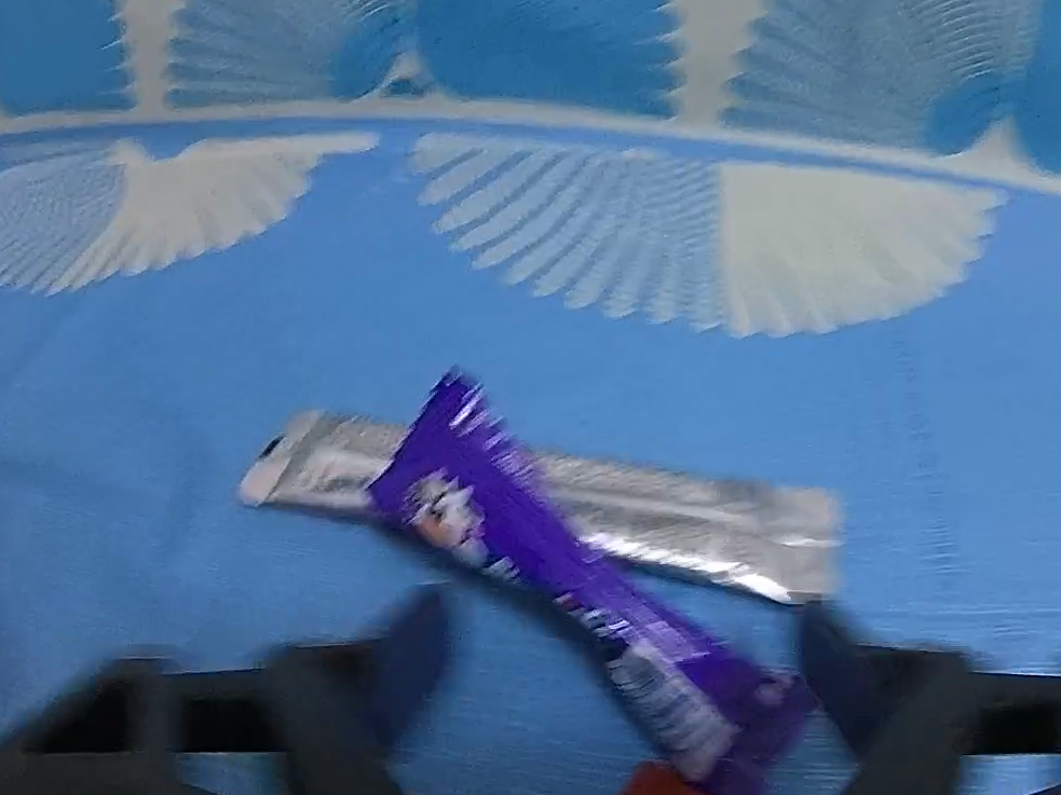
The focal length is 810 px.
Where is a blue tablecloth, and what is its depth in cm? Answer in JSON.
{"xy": [93, 557], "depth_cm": 19.9}
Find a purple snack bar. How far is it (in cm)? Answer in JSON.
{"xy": [546, 557], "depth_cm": 17.4}
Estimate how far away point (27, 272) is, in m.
0.312
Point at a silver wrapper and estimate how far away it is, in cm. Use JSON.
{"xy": [687, 524], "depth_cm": 20.9}
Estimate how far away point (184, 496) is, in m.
0.218
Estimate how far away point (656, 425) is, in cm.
24.7
